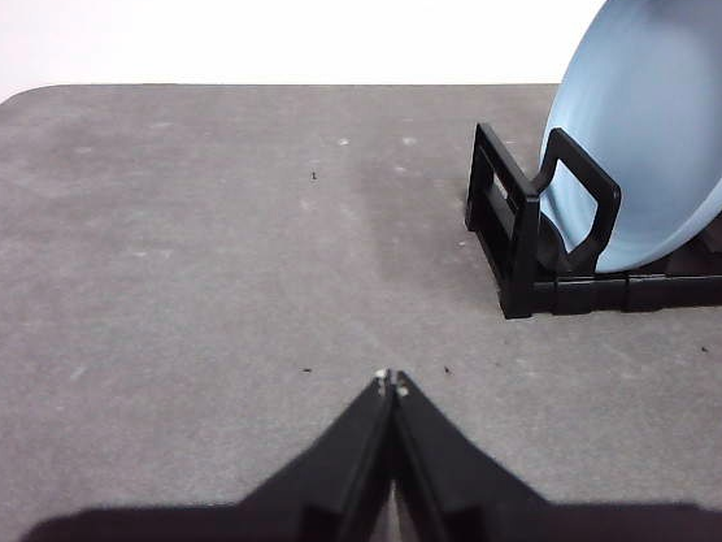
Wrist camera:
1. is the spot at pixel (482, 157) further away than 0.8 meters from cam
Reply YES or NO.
NO.
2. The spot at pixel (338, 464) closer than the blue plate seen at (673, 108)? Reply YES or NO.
YES.
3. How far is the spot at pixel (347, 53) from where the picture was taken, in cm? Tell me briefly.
The z-distance from the camera to the spot at pixel (347, 53) is 72.7 centimeters.
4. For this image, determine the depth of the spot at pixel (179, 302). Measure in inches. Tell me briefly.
The estimated depth of the spot at pixel (179, 302) from the camera is 14.0 inches.
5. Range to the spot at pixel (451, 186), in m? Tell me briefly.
From the lens, the spot at pixel (451, 186) is about 0.494 meters away.
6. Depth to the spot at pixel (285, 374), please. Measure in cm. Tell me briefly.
Relative to the camera, the spot at pixel (285, 374) sits at a depth of 30.3 centimeters.
